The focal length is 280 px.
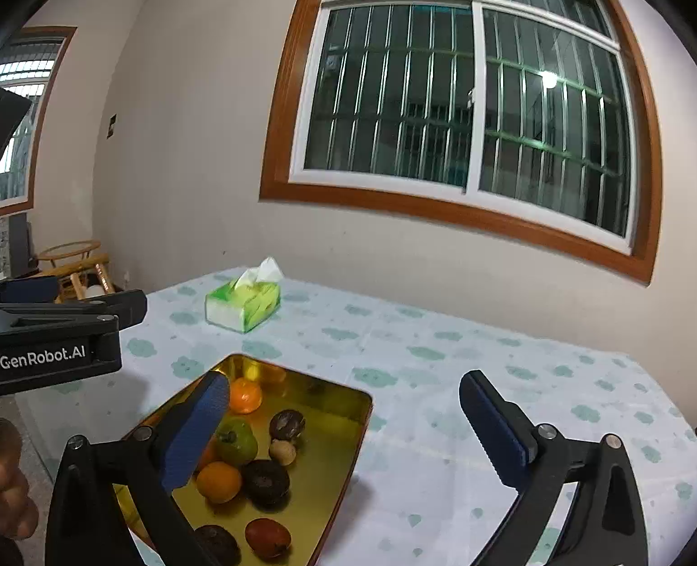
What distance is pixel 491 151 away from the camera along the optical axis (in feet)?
2.79

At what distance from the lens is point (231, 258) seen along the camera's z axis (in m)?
1.12

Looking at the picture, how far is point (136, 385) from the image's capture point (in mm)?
265

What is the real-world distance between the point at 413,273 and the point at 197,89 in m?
1.41

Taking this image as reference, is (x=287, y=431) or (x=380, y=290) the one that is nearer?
(x=287, y=431)

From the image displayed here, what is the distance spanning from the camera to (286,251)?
1.02 m

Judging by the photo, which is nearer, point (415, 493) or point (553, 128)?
point (415, 493)

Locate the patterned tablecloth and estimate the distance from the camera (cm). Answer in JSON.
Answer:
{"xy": [434, 396], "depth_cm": 34.8}

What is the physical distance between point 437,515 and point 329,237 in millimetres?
868

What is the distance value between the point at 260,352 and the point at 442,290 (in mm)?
623

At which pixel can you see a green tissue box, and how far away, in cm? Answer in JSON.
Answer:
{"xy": [243, 307], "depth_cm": 44.3}

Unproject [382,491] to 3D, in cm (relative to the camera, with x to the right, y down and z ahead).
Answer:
(3.1, 18.9, 20.2)

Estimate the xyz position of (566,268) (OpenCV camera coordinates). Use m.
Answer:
(0.696, -0.054, 0.689)

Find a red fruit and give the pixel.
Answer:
(268, 538)

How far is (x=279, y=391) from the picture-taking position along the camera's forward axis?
0.30 m

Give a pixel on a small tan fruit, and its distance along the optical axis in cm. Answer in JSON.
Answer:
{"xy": [282, 452], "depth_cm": 21.7}

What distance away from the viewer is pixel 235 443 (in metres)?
0.20

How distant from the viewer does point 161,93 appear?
3.764 ft

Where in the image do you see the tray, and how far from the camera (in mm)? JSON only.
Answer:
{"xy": [343, 434], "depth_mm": 269}

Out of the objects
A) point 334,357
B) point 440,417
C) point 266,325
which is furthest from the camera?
point 266,325

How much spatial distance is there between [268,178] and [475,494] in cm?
108.2

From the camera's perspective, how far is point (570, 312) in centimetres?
70.0
